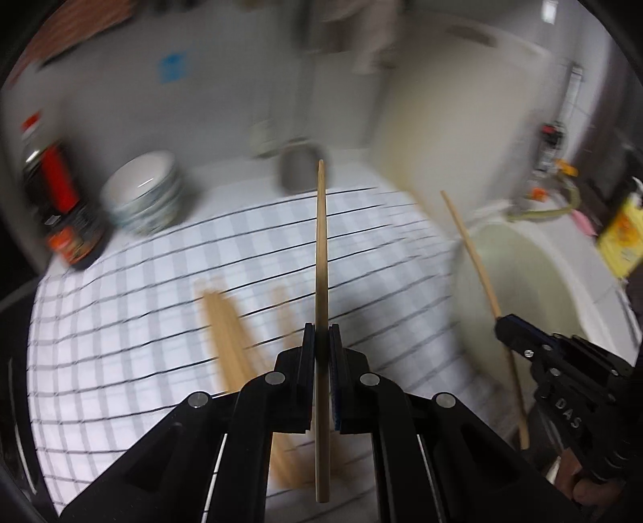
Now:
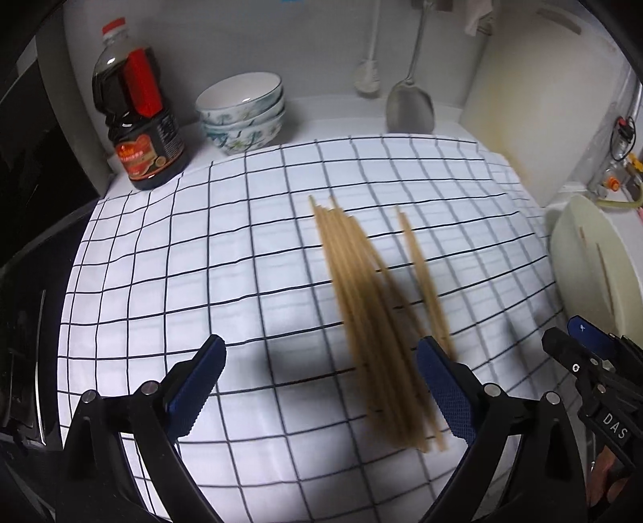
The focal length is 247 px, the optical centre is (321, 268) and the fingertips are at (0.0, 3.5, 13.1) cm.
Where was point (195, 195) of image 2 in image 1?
[110, 283]
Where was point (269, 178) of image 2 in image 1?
[166, 263]
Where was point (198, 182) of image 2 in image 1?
[111, 269]
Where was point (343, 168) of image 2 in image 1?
[229, 246]
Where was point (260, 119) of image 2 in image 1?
[155, 207]
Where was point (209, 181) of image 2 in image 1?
[119, 269]
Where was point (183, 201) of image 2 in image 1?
[101, 289]
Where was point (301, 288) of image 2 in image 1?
[192, 366]
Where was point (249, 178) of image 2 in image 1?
[150, 265]
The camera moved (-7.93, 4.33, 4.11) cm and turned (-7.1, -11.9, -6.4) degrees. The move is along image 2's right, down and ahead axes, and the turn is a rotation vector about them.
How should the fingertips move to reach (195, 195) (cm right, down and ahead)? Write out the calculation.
In image 1: (110, 283)
Lens distortion: too large to triangulate
Estimated depth ≈ 25.9 cm
Right of the camera ≈ -15.1 cm
Down from the camera ≈ -8.8 cm
From the fingertips = (right, down, depth) - fingertips = (-15.1, -8.8, 25.9) - (0.0, 3.5, 13.1) = (-15.1, -12.3, 12.8) cm
If I closed now, would that point be between the fingertips? no
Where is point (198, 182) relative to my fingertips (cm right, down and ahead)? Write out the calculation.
In image 1: (111, 269)
Lens distortion: too large to triangulate
Estimated depth ≈ 26.6 cm
Right of the camera ≈ -15.3 cm
Down from the camera ≈ -10.7 cm
From the fingertips = (right, down, depth) - fingertips = (-15.3, -10.7, 26.6) - (0.0, 3.5, 13.1) = (-15.3, -14.2, 13.5) cm
If I closed now, would that point be between the fingertips? no
